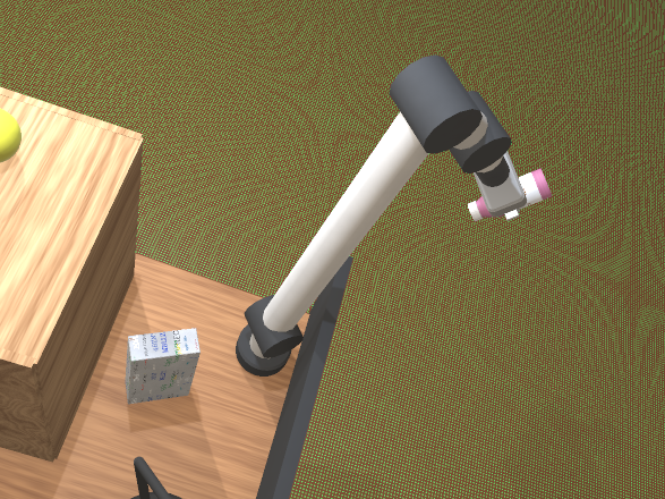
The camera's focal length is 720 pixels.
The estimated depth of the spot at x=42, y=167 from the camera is 87 cm.
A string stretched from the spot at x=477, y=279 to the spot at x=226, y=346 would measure 153 cm.
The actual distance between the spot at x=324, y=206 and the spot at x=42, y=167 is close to 172 cm.
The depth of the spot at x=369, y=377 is 226 cm.
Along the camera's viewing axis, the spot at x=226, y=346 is 121 cm out.
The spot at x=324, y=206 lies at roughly 256 cm from the camera.
